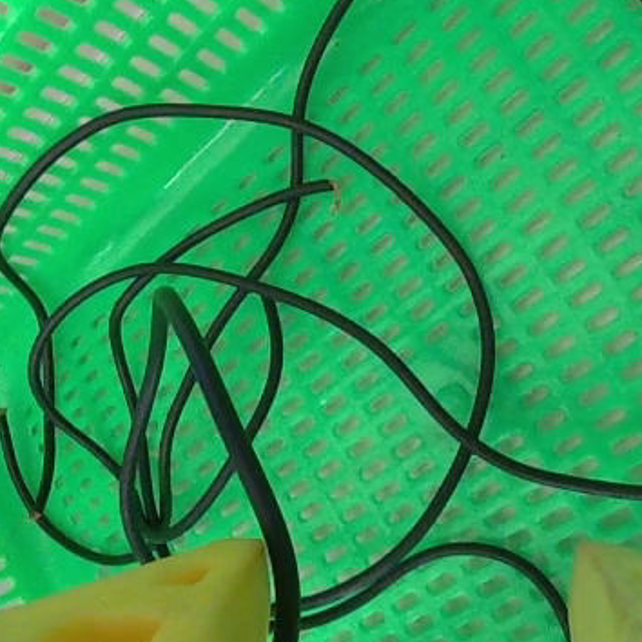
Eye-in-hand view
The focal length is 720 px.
<question>My fingers vs the green basket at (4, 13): how far apart, left to right?
(1) 8.6 cm right
(2) 8.6 cm left</question>
<answer>(2)</answer>
<question>Measured only along the gripper's pointing direction, how far away from the fingertips is the green basket?
(1) 14.7 cm
(2) 24.1 cm
(3) 8.9 cm
(4) 39.5 cm</question>
<answer>(3)</answer>
<question>Is moving up or moving down in the wrist cam view what aims the gripper at the green basket?
(1) down
(2) up</question>
<answer>(2)</answer>
